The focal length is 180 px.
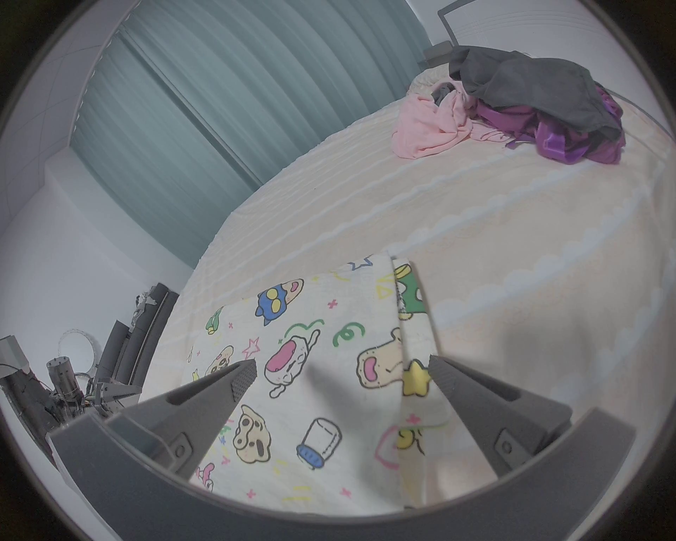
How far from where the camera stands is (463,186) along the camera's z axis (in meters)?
0.17

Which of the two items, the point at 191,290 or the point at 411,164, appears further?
the point at 191,290

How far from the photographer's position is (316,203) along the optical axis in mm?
353

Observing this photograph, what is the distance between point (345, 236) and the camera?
227mm

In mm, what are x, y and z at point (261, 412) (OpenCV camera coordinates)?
(-58, 106, 110)

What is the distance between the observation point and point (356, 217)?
0.24m

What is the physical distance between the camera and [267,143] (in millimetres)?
1138

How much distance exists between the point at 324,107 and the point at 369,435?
1.51 m

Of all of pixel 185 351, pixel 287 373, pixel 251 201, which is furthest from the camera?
pixel 251 201

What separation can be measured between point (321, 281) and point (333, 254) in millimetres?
70

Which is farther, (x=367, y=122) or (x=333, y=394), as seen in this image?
(x=367, y=122)

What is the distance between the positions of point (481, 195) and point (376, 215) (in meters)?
0.12

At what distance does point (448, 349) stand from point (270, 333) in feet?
0.45

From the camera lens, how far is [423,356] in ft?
0.31

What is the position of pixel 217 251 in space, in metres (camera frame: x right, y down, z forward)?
(-0.518, -0.087, 0.700)

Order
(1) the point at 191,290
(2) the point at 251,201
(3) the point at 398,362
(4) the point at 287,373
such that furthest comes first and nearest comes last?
(2) the point at 251,201, (1) the point at 191,290, (4) the point at 287,373, (3) the point at 398,362

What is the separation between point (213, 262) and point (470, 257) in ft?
2.52

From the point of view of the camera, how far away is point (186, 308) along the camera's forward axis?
20.19 inches

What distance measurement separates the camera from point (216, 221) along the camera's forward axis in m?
1.55

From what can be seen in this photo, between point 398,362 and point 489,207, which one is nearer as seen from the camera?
point 398,362

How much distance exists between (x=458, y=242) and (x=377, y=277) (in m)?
0.08

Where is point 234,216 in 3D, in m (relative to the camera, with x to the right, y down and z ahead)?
(-0.637, -0.340, 1.015)

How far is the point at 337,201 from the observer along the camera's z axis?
0.30m
